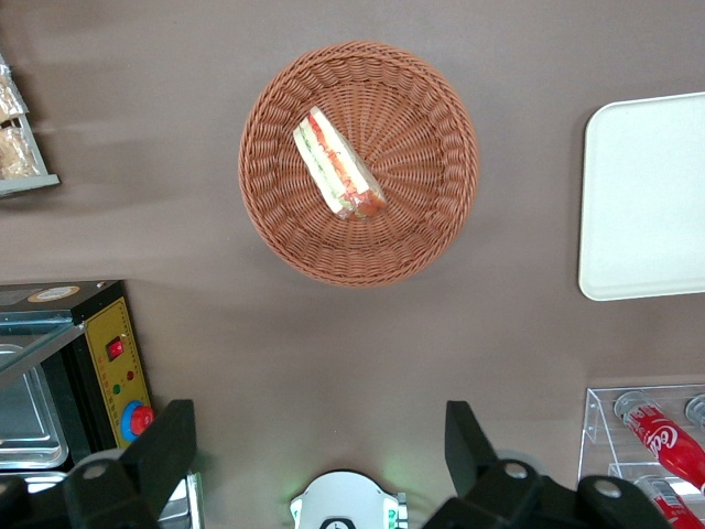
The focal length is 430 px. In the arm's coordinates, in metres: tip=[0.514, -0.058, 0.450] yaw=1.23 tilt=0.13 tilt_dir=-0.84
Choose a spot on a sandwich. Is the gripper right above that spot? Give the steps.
Sandwich: pixel (338, 164)
Spot straight below the gripper: (364, 220)
Error right in the image: about -0.024 m
Error up in the image: about 0.077 m
Image right, in the arm's axes = (cos(yaw), sin(yaw)) = (cos(1.23), sin(1.23)) = (0.334, 0.942)
Image up, in the arm's axes = (-sin(yaw), cos(yaw)) = (-0.942, 0.334)
Move = error right * image right + error up * image up = -0.024 * (0.334, 0.942) + 0.077 * (-0.942, 0.334) = (-0.081, 0.003) m
Target = tip + move = (0.514, -0.058) + (-0.081, 0.003) = (0.433, -0.055) m
Length of the move = sqrt((-0.081)^2 + 0.003^2) = 0.081 m
Lined up (within 0.02 m)? 0.081 >= 0.02, so no
